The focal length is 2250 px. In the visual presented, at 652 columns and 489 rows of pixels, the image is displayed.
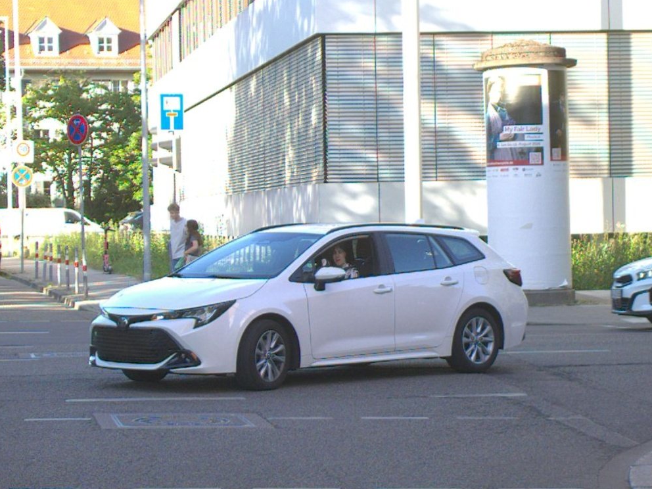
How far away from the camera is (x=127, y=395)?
19.0 metres

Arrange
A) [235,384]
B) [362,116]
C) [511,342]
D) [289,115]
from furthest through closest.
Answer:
1. [289,115]
2. [362,116]
3. [511,342]
4. [235,384]

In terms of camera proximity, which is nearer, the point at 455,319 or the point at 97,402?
the point at 97,402

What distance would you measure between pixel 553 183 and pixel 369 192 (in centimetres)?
1115

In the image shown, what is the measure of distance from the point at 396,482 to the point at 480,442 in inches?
95.1

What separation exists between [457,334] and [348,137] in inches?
1035

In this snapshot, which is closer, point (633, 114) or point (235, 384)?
point (235, 384)

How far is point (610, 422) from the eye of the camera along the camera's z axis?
1688cm

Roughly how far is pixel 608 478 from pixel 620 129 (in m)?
34.8

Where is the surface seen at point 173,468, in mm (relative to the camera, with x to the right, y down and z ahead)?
(-929, 1361, 13714)

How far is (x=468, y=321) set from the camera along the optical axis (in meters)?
21.0

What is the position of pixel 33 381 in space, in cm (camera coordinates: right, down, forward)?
(-271, 126, 2079)

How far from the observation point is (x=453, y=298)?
20.9 meters

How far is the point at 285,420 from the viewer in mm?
16836

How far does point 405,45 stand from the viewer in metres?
47.3

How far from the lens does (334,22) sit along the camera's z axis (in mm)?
46856

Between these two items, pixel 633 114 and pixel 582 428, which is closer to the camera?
pixel 582 428

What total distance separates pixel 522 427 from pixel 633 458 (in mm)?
1858

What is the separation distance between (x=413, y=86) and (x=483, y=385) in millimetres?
27681

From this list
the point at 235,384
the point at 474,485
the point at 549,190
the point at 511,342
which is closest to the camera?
the point at 474,485

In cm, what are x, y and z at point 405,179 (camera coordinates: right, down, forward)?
(167, -135, 4720)

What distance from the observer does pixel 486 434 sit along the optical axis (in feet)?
52.8

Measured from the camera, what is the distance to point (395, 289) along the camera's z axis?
66.8ft
